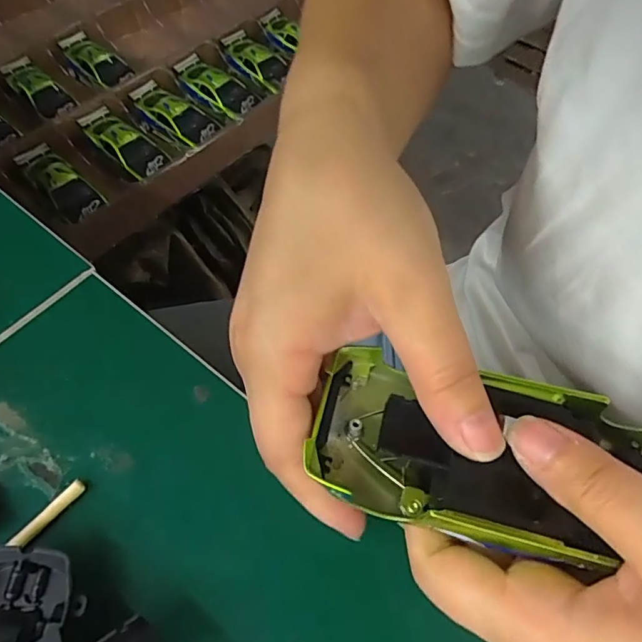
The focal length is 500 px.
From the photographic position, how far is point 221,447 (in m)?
0.206

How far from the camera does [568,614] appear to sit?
132 mm

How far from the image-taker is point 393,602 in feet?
0.594

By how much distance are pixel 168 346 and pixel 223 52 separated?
57.7 cm

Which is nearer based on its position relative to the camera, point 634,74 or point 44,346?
point 634,74

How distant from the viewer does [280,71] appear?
2.164 ft

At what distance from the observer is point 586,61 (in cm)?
19.8

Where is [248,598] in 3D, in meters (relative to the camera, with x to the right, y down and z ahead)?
(-0.026, 0.100, 0.180)

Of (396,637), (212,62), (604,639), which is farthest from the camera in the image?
(212,62)

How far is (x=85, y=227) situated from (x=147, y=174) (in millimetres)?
98

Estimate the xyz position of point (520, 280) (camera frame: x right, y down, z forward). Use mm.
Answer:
(97, -20, 246)

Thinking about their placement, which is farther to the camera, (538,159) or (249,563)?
(538,159)

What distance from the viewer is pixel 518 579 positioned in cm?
14.5

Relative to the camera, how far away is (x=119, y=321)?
234 millimetres

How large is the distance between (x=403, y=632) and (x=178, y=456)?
4.15 inches

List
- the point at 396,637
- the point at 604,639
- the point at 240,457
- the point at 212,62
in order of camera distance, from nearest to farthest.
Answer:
the point at 604,639
the point at 396,637
the point at 240,457
the point at 212,62

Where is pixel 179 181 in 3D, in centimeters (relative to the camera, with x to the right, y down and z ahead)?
(-16.1, -15.9, 56.4)

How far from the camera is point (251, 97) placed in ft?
2.070

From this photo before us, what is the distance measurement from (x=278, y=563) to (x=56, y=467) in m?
0.096

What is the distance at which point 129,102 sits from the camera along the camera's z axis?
604mm

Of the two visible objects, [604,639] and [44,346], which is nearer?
[604,639]

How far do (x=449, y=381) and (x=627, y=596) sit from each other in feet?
0.227

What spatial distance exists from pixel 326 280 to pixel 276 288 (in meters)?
0.015
